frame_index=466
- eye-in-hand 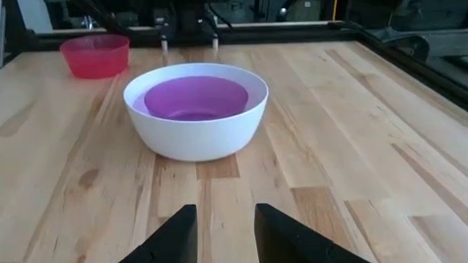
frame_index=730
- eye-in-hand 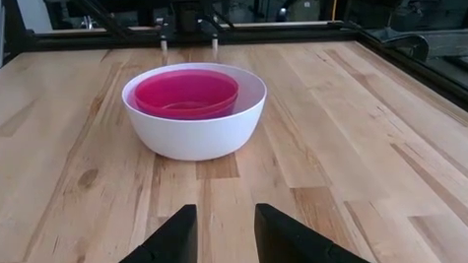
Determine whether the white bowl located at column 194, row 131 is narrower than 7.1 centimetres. no
